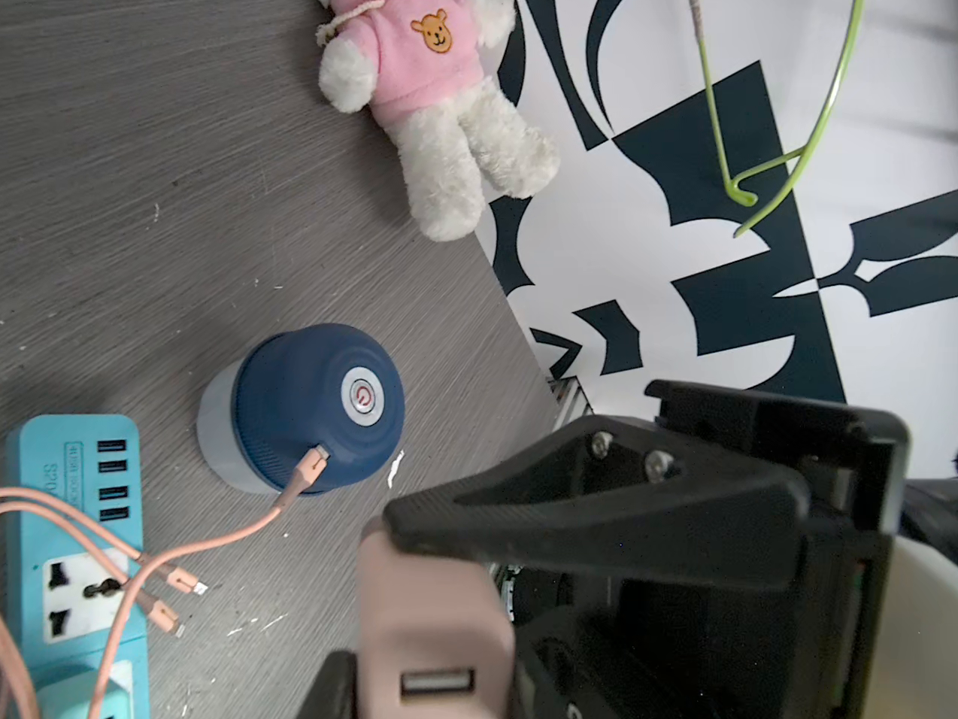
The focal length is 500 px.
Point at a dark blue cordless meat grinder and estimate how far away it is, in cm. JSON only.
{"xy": [313, 408], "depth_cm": 24.5}
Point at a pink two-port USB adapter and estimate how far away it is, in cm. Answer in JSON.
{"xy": [431, 711], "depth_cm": 7.9}
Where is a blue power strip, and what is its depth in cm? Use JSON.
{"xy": [79, 587], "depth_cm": 22.7}
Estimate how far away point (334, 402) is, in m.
0.25
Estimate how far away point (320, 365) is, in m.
0.25
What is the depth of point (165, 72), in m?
0.34
